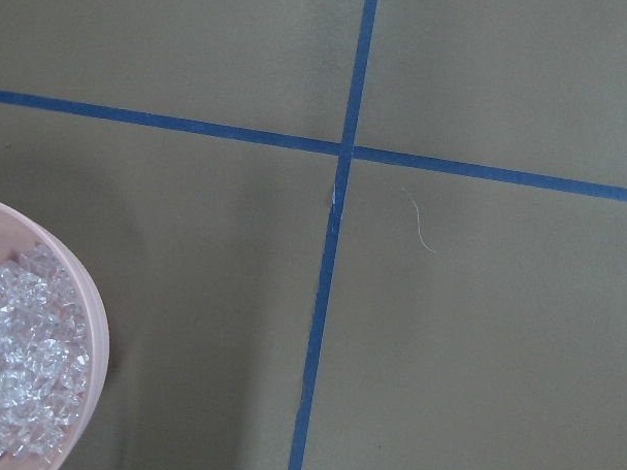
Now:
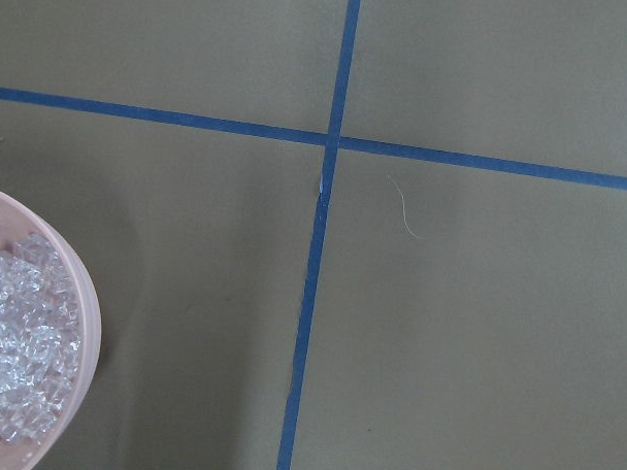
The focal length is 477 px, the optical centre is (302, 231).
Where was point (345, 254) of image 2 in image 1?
[358, 267]
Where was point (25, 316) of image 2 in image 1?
[31, 330]
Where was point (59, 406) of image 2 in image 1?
[66, 421]
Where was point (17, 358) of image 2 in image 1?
[23, 373]
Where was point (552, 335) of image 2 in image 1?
[567, 353]
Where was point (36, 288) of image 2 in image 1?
[43, 301]
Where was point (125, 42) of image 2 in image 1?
[133, 46]
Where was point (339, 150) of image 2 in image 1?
[353, 161]
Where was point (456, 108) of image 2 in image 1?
[473, 118]
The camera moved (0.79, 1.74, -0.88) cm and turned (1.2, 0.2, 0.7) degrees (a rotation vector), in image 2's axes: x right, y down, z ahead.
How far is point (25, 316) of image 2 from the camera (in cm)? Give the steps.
Same point in image 1: (31, 330)
Lens distortion: small
Without the rotation = (31, 330) rotated by (-1.2, -0.2, -0.7) degrees = (29, 344)
Parallax in y = 344 - 316 = 28 px
Pixels from centre = 344 - 231 = 113 px
Depth = (focal length * move down - pixels from centre * move ahead) / parallax = (477 * 1.74 - 113 * (-0.88)) / 28 = (829.98 - (-99.44)) / 28 = 929.42 / 28 = 33.2 cm
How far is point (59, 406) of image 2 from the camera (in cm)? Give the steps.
Same point in image 1: (66, 421)
Lens distortion: small
Without the rotation = (66, 421) rotated by (-1.2, -0.2, -0.7) degrees = (64, 436)
Parallax in y = 436 - 406 = 30 px
Pixels from centre = 436 - 231 = 205 px
Depth = (focal length * move down - pixels from centre * move ahead) / parallax = (477 * 1.74 - 205 * (-0.88)) / 30 = (829.98 - (-180.4)) / 30 = 1010.38 / 30 = 33.7 cm
